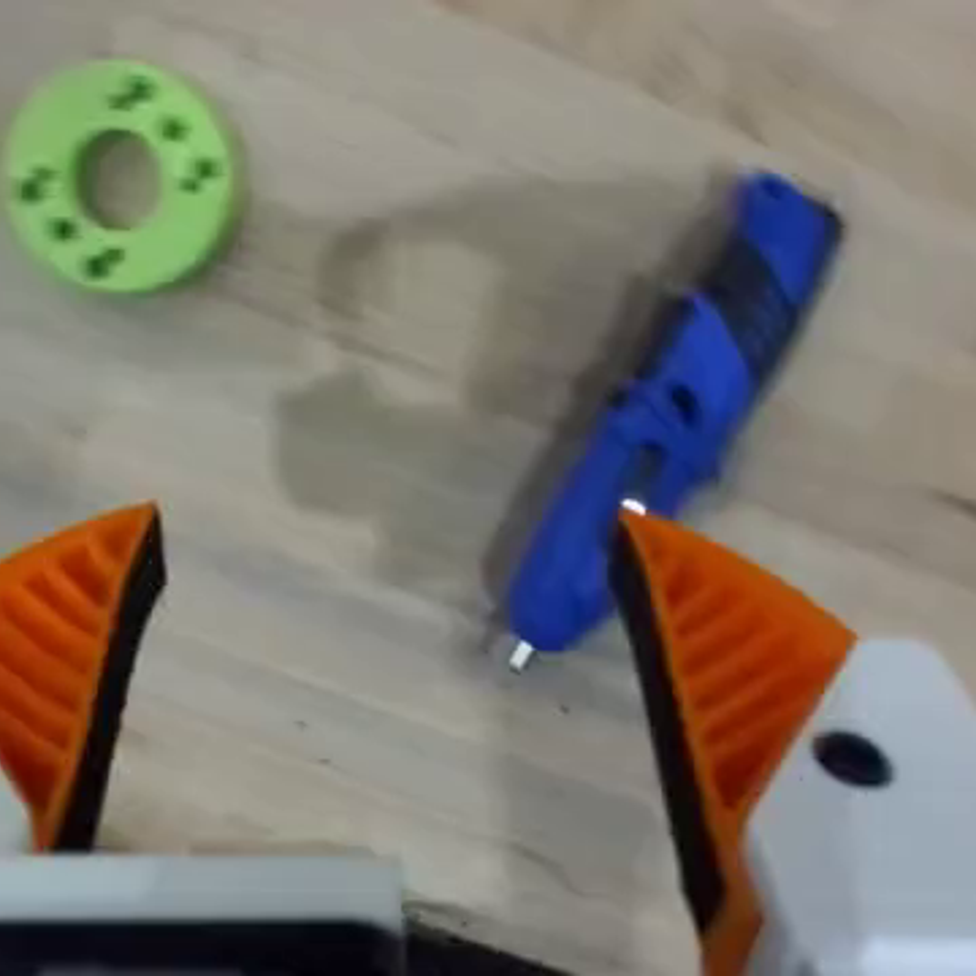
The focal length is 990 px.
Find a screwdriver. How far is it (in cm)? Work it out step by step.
Position in the image: (668, 445)
Opposite edges: (516, 665), (812, 198)
Size in pixels = sqrt((812 - 516)^2 + (665 - 198)^2) = 553 px
Real size ≈ 22.6 cm
Distance from the camera = focal length * real size / size in pixels = 990 * 22.6 / 553 = 40.5 cm
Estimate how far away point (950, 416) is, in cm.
41.7
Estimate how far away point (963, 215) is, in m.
0.397
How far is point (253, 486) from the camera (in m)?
0.430
